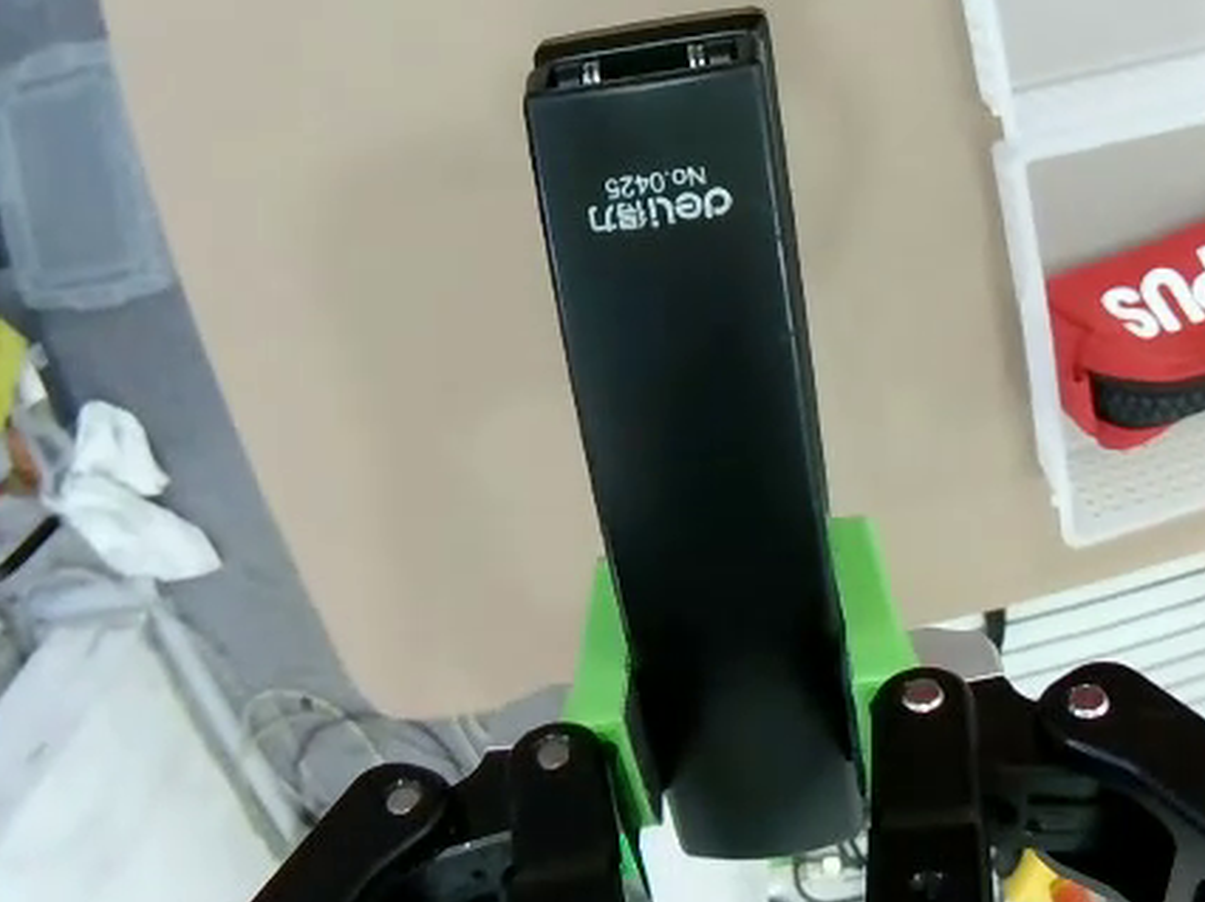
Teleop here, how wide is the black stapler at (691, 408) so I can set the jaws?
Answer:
I'd say 2.6cm.
